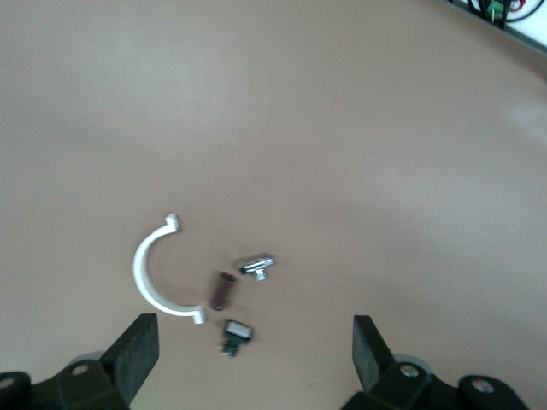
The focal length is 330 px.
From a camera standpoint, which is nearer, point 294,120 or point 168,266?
point 294,120

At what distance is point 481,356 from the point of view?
24.14 inches

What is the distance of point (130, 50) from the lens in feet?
1.72

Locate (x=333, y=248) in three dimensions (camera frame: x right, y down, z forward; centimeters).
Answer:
(10.0, 7.0, 57.9)

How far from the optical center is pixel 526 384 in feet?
2.04

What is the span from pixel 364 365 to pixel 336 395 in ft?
1.92

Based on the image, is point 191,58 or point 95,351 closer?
point 191,58

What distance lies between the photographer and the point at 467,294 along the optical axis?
591 millimetres

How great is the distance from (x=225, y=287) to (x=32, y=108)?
1.433 feet

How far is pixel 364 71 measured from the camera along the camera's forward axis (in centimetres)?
52.5

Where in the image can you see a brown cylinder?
(223, 291)

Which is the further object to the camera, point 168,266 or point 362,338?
point 168,266

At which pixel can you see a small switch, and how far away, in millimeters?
(235, 334), 579 millimeters

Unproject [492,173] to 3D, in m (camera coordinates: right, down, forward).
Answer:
(0.364, -0.059, 0.552)

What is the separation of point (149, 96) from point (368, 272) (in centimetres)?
47.8

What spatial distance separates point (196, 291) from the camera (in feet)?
1.96

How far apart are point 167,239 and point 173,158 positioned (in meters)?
0.14

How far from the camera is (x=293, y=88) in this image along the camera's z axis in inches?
20.93

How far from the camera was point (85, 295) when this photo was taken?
601 mm
